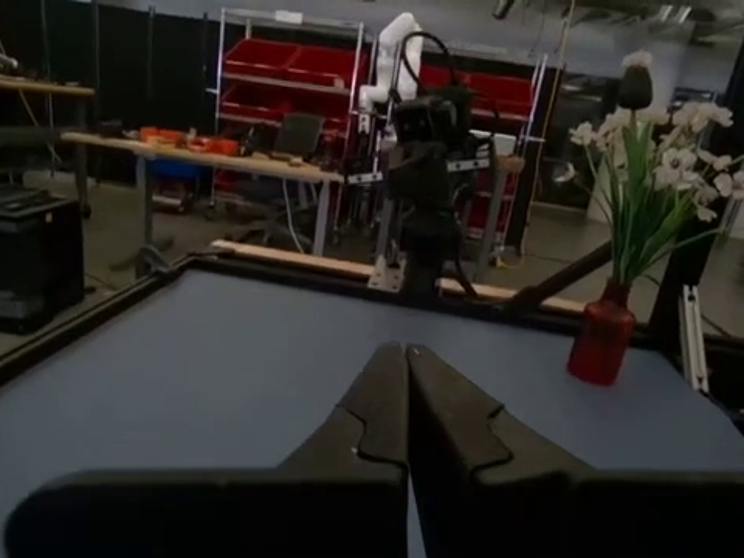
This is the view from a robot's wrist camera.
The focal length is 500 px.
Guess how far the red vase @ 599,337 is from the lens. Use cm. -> In this image, the depth of the red vase @ 599,337 is roughly 60.0 centimetres.
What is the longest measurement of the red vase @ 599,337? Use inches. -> The longest visible dimension of the red vase @ 599,337 is 4.7 inches.
